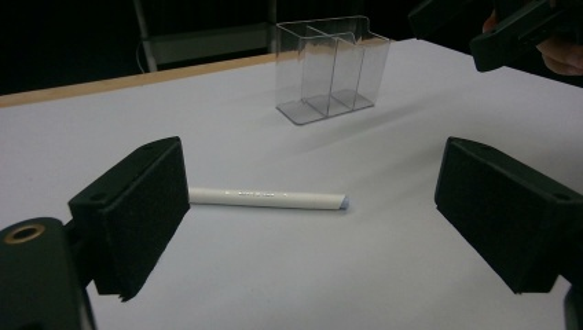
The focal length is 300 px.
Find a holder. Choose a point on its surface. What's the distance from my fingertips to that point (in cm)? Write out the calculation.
Where the fingertips would meet: pixel (318, 170), depth ≈ 11.2 cm
Holder: pixel (330, 58), depth ≈ 32.5 cm
Ahead = object depth - fingertip depth = 32.5 - 11.2 = 21.3 cm
Right of the fingertips ≈ 3.3 cm
Down from the fingertips ≈ -11.9 cm
Distance = sqrt(ahead^2 + right^2 + down^2) = sqrt(21.3^2 + 3.3^2 + (-11.9)^2) = 24.6 cm
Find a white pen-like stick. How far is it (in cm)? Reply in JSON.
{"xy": [241, 197], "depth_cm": 24.9}
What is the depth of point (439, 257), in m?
0.218
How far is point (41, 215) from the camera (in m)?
0.239
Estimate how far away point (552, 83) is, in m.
0.512
